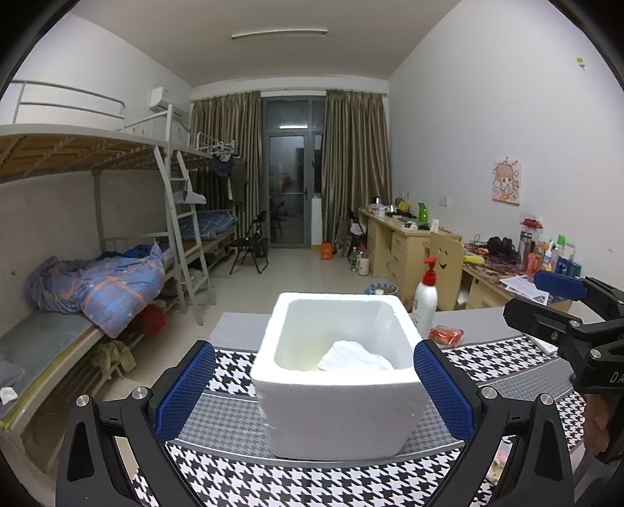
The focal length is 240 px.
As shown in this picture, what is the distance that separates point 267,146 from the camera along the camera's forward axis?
11.657ft

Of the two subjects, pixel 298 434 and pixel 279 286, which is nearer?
pixel 298 434

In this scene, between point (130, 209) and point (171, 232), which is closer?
point (171, 232)

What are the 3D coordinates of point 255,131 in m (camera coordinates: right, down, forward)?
(-0.942, -2.254, 3.318)

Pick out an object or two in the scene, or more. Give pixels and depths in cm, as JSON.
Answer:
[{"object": "table", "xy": [241, 324], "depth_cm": 55.6}, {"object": "white foam box", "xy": [339, 389], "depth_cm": 18.6}]

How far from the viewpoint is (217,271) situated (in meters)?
3.022

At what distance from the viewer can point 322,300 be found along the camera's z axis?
33.8 cm

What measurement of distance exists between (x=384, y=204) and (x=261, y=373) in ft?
12.882

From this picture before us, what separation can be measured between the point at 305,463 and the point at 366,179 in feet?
12.812

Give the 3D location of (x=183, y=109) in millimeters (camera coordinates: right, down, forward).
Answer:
(-2173, -2696, 2860)

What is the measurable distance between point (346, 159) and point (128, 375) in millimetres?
3849

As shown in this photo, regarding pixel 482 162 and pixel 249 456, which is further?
pixel 482 162

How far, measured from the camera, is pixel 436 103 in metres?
1.855

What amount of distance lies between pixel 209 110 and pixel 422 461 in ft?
15.043

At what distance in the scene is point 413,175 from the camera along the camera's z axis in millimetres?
2748

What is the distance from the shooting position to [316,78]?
3.040m

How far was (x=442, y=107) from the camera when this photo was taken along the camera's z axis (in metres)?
1.774

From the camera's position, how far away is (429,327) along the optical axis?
0.426m
